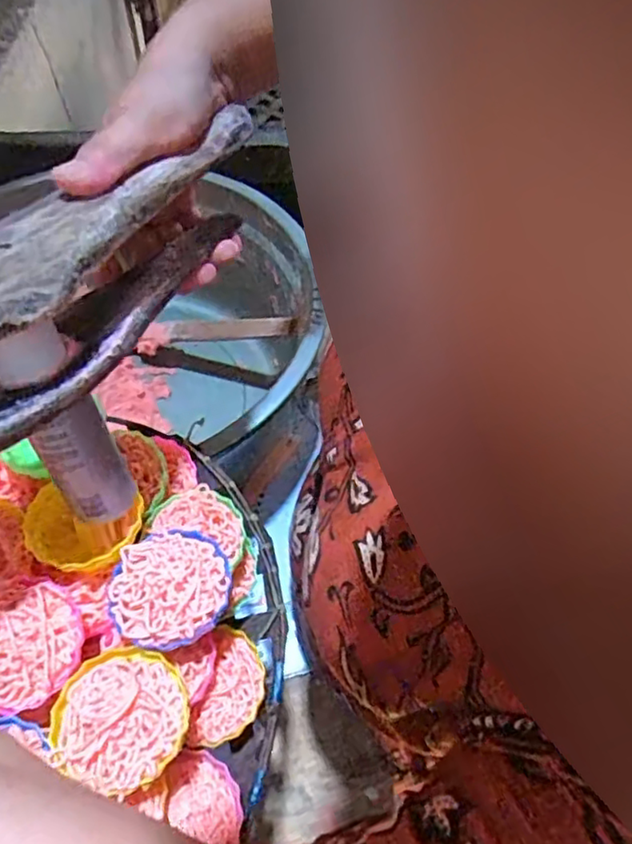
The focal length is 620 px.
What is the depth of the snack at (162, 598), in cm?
31.0
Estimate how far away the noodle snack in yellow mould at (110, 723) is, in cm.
28.2
